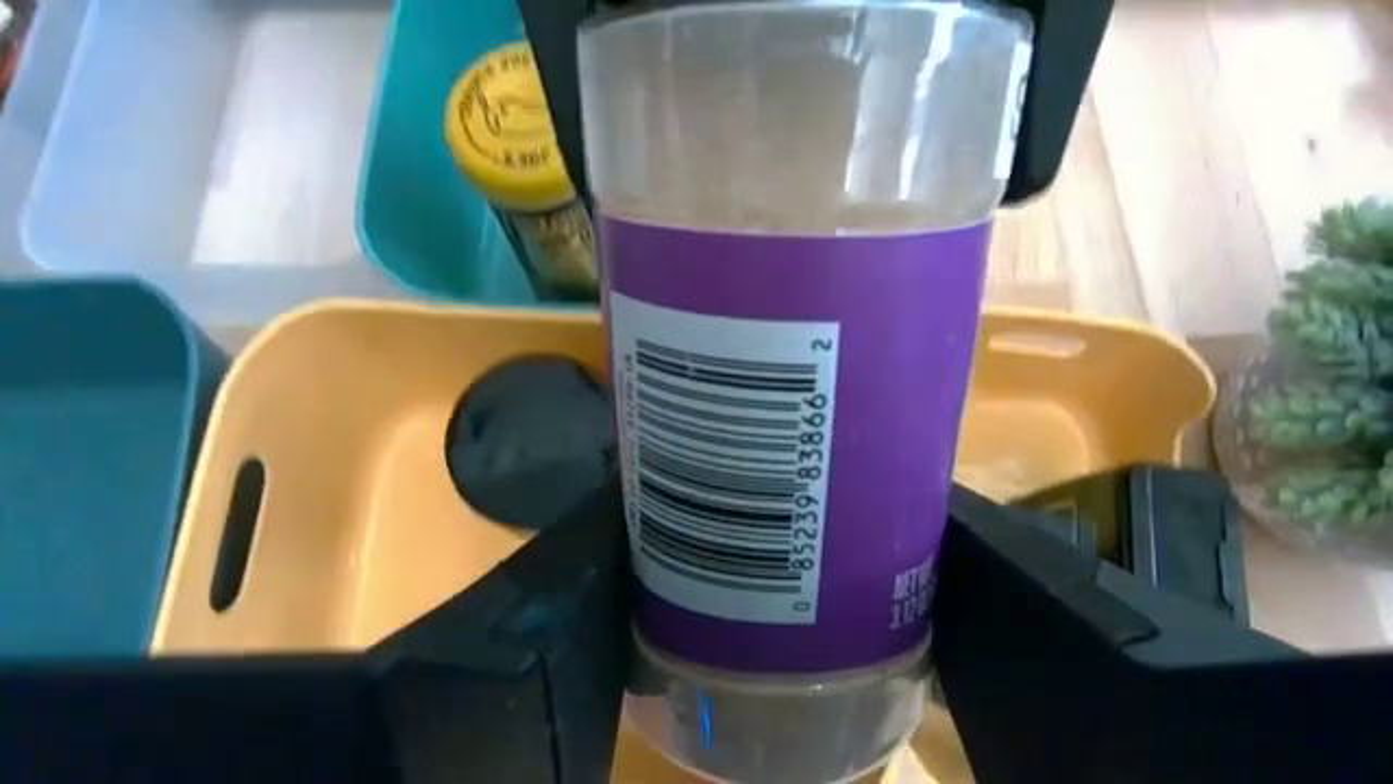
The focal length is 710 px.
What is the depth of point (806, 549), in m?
0.073
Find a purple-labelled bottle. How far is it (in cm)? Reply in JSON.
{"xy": [799, 123], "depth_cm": 5.9}
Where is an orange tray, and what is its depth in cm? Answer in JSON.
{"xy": [344, 384], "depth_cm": 24.7}
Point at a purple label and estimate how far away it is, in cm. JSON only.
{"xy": [791, 338], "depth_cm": 6.5}
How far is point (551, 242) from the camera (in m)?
0.233
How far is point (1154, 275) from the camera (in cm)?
30.9
